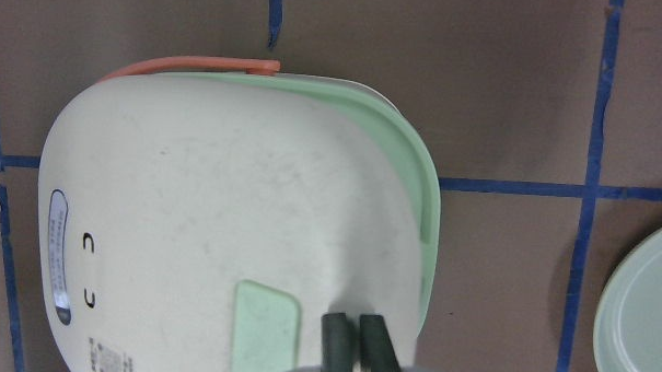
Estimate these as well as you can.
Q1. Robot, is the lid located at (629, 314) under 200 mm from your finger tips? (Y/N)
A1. N

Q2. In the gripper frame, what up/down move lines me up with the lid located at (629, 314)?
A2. down 95 mm

